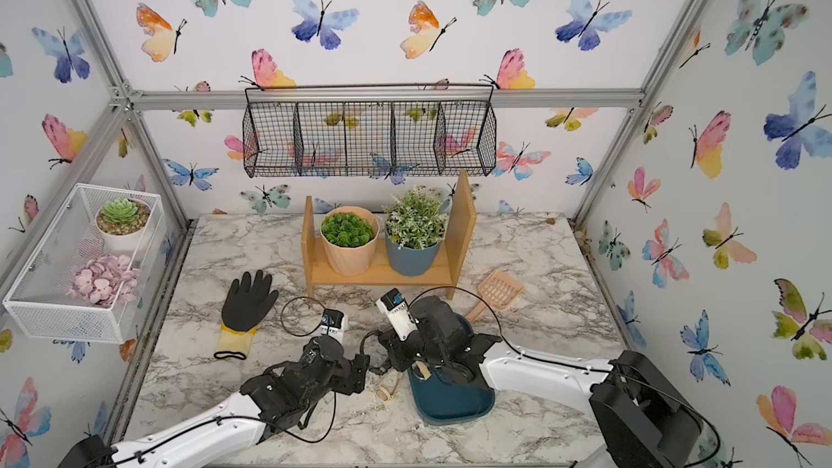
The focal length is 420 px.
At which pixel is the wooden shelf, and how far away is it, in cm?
(464, 204), 86.2 cm
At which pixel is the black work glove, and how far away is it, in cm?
(247, 298), 103.6 cm
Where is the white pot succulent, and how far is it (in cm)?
(121, 224), 72.5 cm
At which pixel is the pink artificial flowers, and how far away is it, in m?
(107, 279), 0.639 m
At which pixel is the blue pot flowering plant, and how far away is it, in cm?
(415, 222), 90.2 cm
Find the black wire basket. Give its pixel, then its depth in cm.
(454, 131), 99.6 cm
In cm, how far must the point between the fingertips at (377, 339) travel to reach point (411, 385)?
11.6
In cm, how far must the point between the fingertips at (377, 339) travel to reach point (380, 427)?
18.3
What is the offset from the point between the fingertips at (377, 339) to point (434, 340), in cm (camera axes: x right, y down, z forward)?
8.9, -3.1, -17.6
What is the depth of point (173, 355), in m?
0.97
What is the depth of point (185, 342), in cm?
98.6
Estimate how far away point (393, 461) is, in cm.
82.2
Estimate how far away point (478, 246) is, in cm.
117.0
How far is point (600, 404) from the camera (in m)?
0.46
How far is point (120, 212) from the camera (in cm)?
72.5
